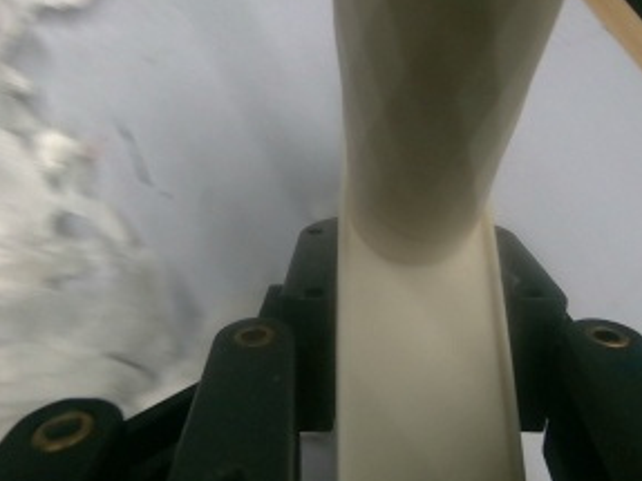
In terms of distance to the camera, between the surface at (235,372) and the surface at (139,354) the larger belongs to the surface at (139,354).
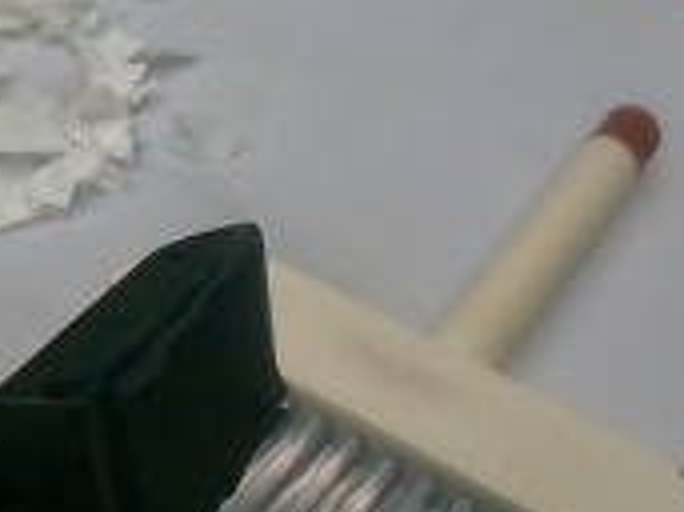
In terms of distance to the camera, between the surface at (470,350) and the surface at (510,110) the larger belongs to the surface at (510,110).
